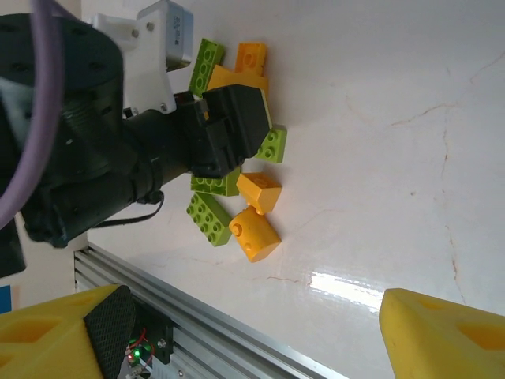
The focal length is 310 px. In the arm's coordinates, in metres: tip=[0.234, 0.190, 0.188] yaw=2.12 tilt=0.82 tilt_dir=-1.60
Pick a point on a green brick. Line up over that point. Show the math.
Green brick: at (209, 219)
Going straight down, the gripper lands at: (417, 226)
Error right in the picture ≈ -0.212 m
Error up in the picture ≈ -0.015 m (as if seen from straight overhead; perspective puts the point's pixel above the landing spot)
Picture right, in the arm's axes = (cos(yaw), sin(yaw)) = (cos(2.12), sin(2.12)) = (-0.522, 0.853)
Picture up, in the arm's axes = (-sin(yaw), cos(yaw)) = (-0.853, -0.522)
Move = error right × picture right + error up × picture up = -0.212 × (-0.522, 0.853) + (-0.015) × (-0.853, -0.522) = (0.123, -0.173) m
Target = tip + move = (0.234, 0.190) + (0.123, -0.173) = (0.357, 0.017) m
Length of the move = √(0.123² + (-0.173)²) = 0.212 m
Already lined up (within 0.02 m)? 0.212 ≥ 0.02, so no
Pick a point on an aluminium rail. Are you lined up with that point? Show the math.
Aluminium rail: at (197, 324)
Going straight down, the gripper lands at: (417, 226)
Error right in the picture ≈ -0.270 m
Error up in the picture ≈ -0.168 m
Picture right, in the arm's axes = (cos(yaw), sin(yaw)) = (cos(2.12), sin(2.12)) = (-0.522, 0.853)
Picture up, in the arm's axes = (-sin(yaw), cos(yaw)) = (-0.853, -0.522)
Move = error right × picture right + error up × picture up = -0.270 × (-0.522, 0.853) + (-0.168) × (-0.853, -0.522) = (0.284, -0.143) m
Target = tip + move = (0.234, 0.190) + (0.284, -0.143) = (0.518, 0.047) m
Length of the move = √(0.284² + (-0.143)²) = 0.318 m
Lined up (within 0.02 m)? 0.318 ≥ 0.02, so no
